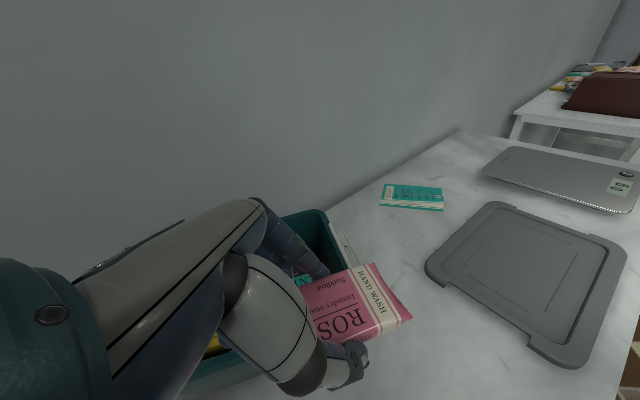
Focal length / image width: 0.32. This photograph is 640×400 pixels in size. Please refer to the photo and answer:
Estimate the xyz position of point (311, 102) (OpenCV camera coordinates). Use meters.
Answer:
(-0.014, -0.158, 0.369)

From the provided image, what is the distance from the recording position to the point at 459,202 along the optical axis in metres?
0.458

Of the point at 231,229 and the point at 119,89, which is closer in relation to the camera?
the point at 231,229

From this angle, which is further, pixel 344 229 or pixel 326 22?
pixel 344 229

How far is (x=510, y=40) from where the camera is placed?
69.5cm

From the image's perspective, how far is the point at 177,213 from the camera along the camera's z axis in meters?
0.314

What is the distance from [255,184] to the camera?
0.369 meters

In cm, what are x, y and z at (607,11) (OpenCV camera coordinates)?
(155.5, -102.0, 123.1)

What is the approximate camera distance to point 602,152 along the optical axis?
163.2cm

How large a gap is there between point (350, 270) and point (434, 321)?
0.628 ft

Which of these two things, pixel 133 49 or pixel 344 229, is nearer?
pixel 133 49

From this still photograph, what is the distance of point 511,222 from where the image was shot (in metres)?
0.392

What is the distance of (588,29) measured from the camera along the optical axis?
3.785ft

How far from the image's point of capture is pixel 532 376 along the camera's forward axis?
0.234 meters

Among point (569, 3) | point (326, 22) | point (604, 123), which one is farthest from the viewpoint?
point (569, 3)

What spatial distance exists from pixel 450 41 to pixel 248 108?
50.7 centimetres

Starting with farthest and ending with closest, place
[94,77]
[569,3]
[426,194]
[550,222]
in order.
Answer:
[569,3] → [426,194] → [550,222] → [94,77]

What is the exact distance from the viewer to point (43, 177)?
0.224 m

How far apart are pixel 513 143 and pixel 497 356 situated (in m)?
0.589

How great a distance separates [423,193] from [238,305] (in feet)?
1.620

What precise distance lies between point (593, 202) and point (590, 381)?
310 mm

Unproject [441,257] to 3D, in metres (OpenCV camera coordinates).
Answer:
(0.187, 0.088, 0.350)

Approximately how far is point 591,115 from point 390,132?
2.777 feet
